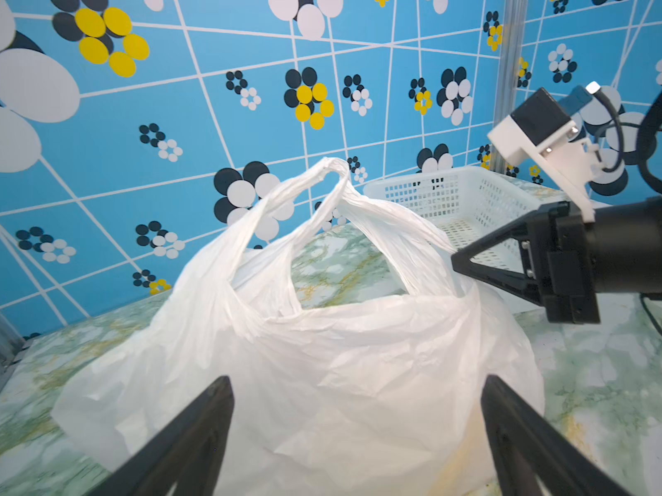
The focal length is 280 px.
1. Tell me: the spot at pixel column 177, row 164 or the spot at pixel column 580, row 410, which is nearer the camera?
The spot at pixel column 580, row 410.
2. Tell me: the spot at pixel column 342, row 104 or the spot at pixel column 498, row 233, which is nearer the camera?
The spot at pixel column 498, row 233.
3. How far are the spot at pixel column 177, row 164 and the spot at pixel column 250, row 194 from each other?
5.5 in.
